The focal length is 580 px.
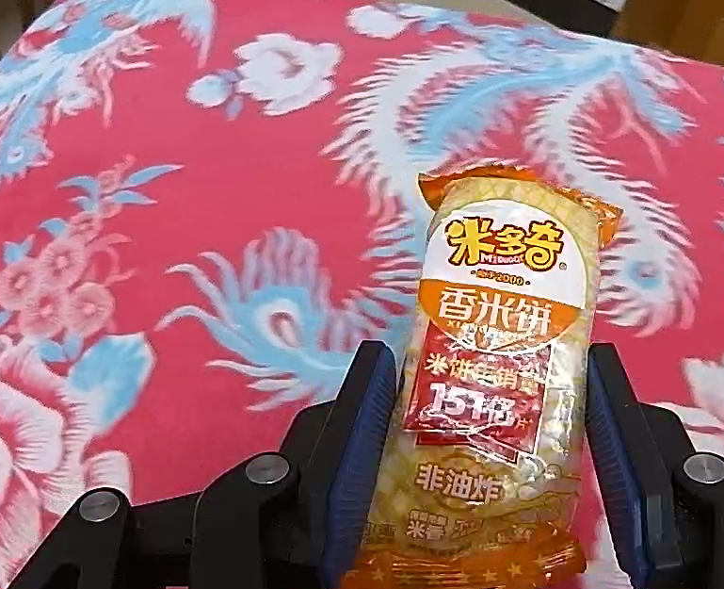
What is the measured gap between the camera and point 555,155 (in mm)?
270

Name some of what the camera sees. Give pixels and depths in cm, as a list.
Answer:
- red flowered tablecloth (130,240): 22.4 cm

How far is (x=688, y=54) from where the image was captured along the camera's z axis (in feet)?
4.415

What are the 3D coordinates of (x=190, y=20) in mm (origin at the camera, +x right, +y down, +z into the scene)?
(-113, -160, 319)

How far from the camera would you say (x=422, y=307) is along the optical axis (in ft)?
0.402

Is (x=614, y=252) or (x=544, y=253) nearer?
(x=544, y=253)

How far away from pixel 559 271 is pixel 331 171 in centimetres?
15.4

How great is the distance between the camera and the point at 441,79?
300 mm

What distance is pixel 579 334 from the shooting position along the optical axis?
114 millimetres

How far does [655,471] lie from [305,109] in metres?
0.242

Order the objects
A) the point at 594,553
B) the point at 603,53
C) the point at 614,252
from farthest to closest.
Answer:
the point at 603,53, the point at 614,252, the point at 594,553

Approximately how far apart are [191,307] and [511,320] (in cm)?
13.2

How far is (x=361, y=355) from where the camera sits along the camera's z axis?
0.118 meters

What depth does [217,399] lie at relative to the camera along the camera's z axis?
0.190 metres

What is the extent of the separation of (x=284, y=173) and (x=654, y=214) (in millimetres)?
174

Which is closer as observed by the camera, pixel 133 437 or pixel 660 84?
pixel 133 437

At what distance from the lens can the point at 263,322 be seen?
0.207 metres

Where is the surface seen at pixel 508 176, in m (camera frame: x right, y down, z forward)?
(0.034, -0.027, 0.130)
